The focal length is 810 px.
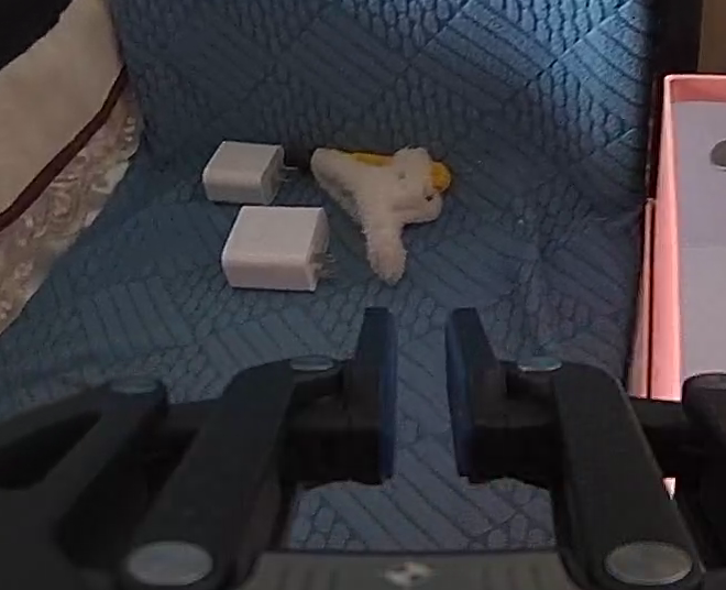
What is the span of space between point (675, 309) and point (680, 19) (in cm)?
18.0

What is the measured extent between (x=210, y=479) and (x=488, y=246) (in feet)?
1.367

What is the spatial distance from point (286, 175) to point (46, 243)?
169 mm

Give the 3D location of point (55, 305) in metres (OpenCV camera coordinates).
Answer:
(-0.193, 0.013, 0.488)

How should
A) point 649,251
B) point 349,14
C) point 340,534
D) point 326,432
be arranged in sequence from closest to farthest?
point 326,432 → point 340,534 → point 649,251 → point 349,14

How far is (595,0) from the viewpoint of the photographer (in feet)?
1.277

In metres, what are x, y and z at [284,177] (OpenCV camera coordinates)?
(-0.053, -0.079, 0.545)

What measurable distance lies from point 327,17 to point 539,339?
0.228m

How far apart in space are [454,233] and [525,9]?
0.463 ft

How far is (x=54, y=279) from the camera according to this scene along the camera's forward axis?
0.504 meters

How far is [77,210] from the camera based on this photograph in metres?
0.525

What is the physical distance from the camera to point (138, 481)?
8.1cm

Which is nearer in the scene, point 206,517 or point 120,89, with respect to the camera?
point 206,517

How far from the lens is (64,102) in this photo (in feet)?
1.609

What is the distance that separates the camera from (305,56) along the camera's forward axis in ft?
1.615

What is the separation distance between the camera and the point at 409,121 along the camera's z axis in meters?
0.500

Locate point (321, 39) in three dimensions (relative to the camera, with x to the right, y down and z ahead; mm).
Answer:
(-26, -156, 479)

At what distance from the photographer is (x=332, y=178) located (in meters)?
0.504

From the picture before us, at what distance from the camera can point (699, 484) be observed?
0.082 metres

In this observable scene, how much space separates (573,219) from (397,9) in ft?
0.537

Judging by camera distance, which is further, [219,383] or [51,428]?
[219,383]

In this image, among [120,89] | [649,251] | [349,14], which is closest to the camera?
[649,251]

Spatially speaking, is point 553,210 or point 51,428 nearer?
point 51,428
